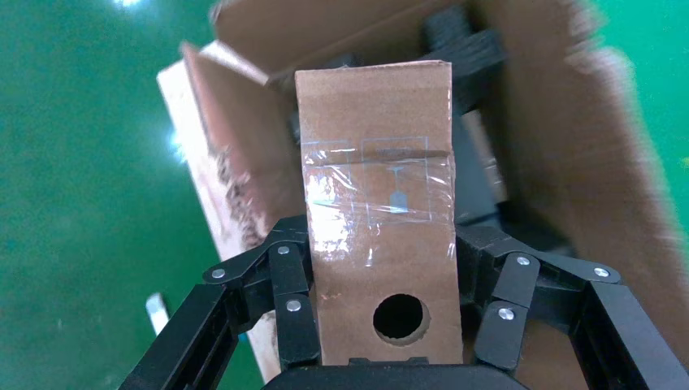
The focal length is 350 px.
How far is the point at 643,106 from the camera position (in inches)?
14.76
